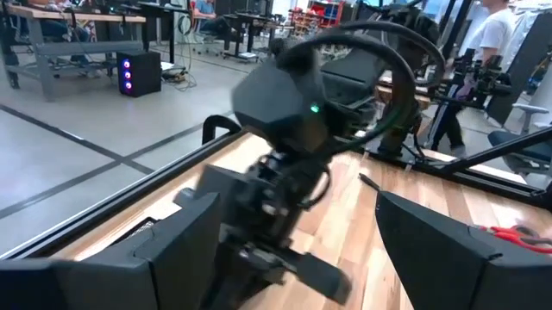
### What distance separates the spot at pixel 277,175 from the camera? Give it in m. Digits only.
0.215

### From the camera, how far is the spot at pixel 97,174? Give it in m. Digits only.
1.940

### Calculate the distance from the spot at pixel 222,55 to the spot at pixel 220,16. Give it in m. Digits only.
1.122

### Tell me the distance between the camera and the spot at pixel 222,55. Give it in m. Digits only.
5.904

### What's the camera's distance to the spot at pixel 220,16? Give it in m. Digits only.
4.832

